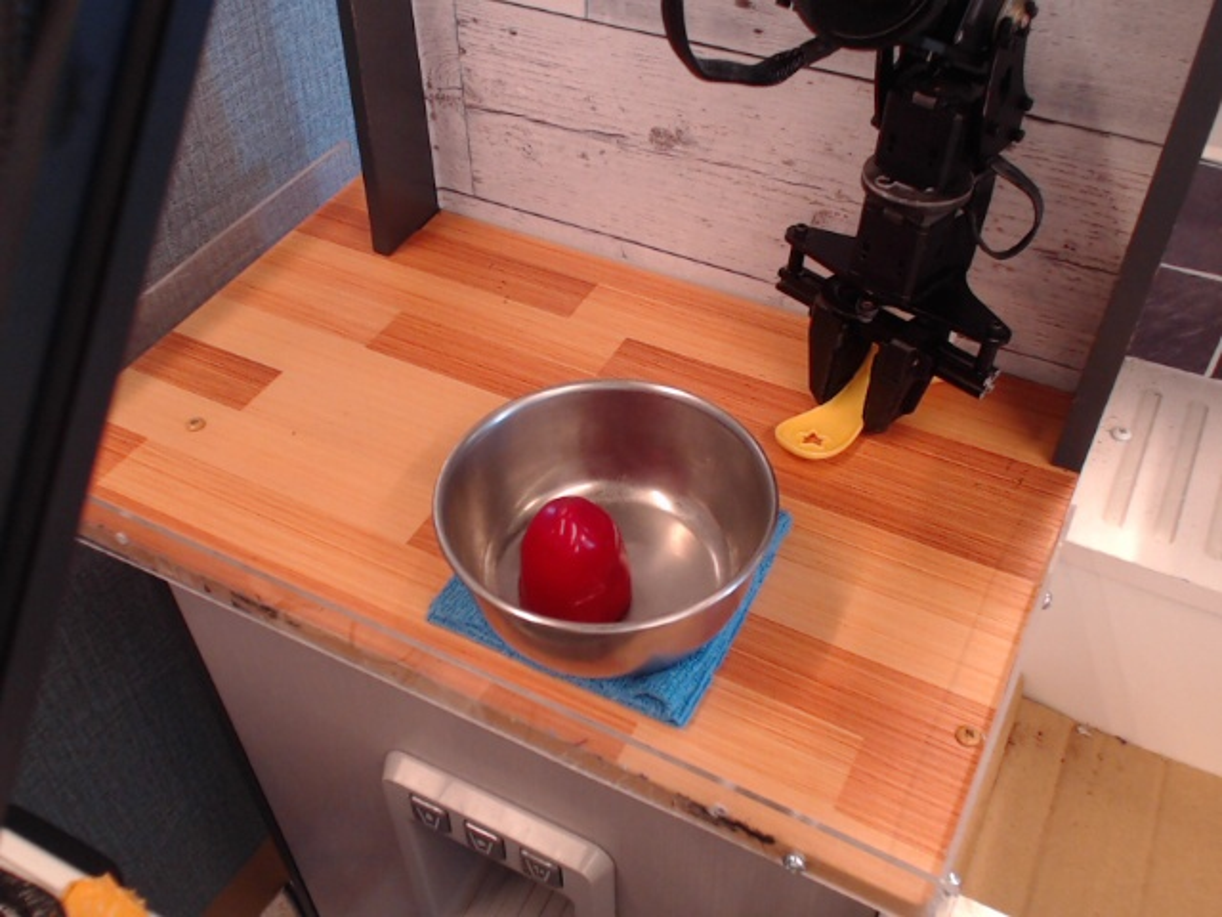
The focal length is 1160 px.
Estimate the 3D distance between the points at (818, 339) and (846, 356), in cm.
2.0
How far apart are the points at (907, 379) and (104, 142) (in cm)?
35.5
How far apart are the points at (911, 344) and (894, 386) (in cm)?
2.0
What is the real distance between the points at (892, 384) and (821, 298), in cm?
4.5
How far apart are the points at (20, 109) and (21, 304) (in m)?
0.025
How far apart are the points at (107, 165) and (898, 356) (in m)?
0.349
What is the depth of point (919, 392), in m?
0.486
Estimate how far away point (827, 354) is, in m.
0.482
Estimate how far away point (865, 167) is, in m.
0.430
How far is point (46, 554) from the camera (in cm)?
17.4
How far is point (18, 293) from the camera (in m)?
0.152
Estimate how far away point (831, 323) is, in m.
0.473
